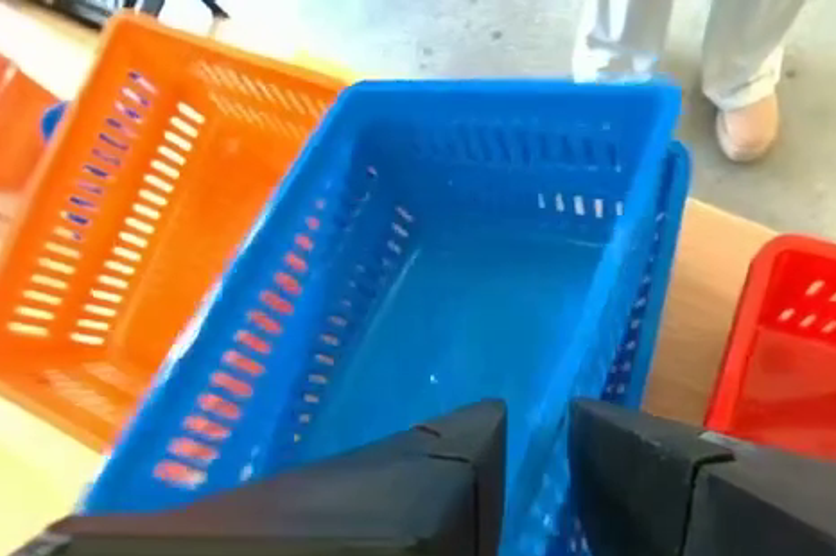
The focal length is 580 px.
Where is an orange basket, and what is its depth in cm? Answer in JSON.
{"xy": [191, 117], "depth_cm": 27.4}
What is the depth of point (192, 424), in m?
0.18
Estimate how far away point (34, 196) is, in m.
0.23
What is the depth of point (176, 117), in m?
0.27
